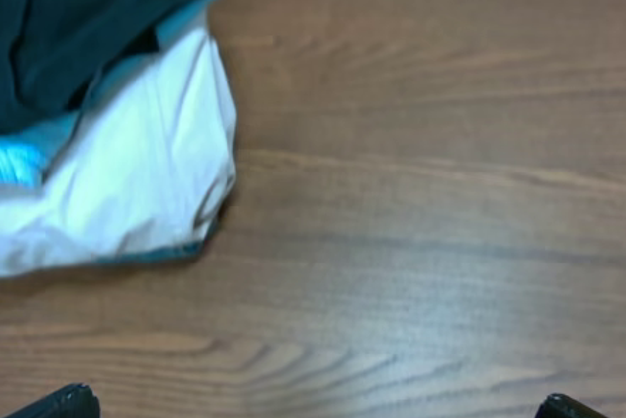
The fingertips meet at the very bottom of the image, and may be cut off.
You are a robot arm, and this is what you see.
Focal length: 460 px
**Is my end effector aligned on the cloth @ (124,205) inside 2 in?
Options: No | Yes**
No

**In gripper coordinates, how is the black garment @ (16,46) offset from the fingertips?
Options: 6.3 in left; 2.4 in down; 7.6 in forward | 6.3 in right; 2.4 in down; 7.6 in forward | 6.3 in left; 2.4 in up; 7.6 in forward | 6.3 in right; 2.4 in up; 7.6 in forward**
6.3 in left; 2.4 in up; 7.6 in forward

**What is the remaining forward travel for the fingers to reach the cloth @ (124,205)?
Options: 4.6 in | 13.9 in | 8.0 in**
8.0 in

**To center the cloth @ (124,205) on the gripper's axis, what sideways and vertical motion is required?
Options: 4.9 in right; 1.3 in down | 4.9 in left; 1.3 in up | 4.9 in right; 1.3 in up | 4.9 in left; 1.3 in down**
4.9 in left; 1.3 in down

